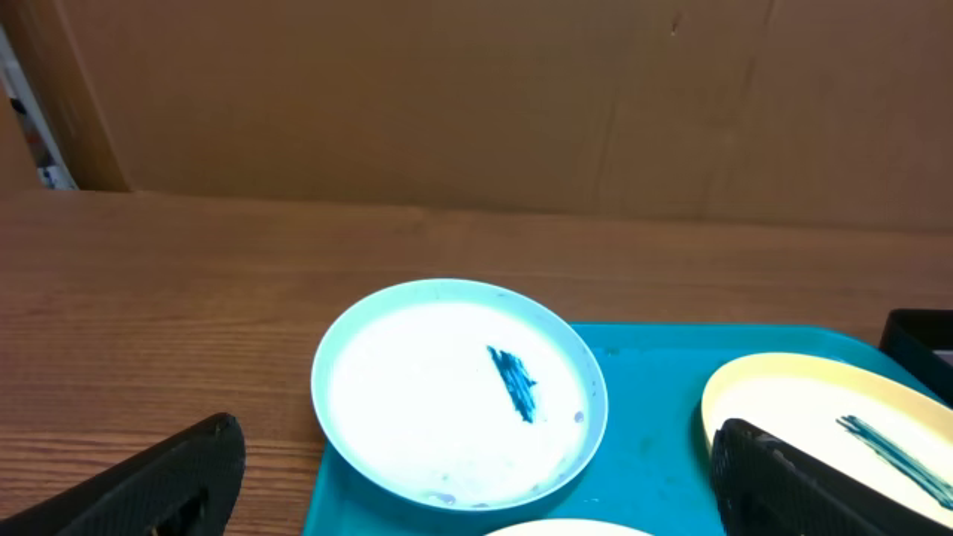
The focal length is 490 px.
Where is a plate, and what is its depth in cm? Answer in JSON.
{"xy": [462, 401], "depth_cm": 31.1}
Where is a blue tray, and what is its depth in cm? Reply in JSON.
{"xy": [641, 489], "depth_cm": 27.4}
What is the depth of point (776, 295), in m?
0.473
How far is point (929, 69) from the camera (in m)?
0.534
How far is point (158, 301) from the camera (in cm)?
40.9
